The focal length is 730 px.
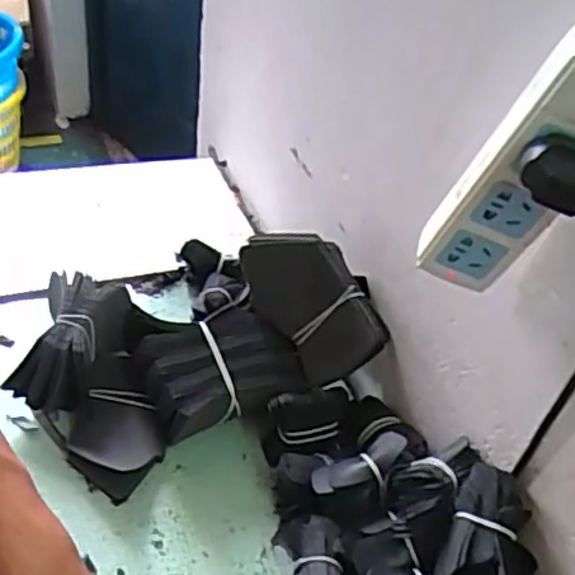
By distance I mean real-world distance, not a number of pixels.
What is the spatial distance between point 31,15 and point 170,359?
1.769 meters

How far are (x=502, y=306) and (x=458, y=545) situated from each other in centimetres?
17.0

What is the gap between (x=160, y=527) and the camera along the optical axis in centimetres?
57.6

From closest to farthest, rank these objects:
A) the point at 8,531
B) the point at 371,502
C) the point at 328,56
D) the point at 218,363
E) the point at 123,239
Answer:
the point at 8,531 < the point at 371,502 < the point at 218,363 < the point at 328,56 < the point at 123,239

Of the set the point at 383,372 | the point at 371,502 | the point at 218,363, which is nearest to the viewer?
the point at 371,502

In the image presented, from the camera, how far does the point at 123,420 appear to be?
0.639 metres

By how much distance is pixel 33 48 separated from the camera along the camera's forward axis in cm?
216.7

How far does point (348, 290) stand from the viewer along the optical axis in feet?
2.100

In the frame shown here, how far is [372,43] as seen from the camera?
2.362 ft

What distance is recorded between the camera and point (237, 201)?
36.70 inches

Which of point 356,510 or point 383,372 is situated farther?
point 383,372

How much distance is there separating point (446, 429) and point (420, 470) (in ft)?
0.226

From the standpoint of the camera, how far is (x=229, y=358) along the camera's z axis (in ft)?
2.068

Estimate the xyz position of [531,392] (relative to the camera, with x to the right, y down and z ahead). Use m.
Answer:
(0.165, 0.074, 0.512)

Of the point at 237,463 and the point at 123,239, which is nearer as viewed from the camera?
the point at 237,463

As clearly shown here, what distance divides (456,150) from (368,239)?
146 millimetres

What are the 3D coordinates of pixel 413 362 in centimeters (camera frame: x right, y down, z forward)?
(10.7, 6.7, 64.1)

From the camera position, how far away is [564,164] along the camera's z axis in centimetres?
38.9

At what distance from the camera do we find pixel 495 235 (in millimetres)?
456

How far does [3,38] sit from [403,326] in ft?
5.676

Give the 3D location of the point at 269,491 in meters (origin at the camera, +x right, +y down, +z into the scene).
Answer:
(-0.016, 0.181, 0.627)

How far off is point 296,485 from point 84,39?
2.216m
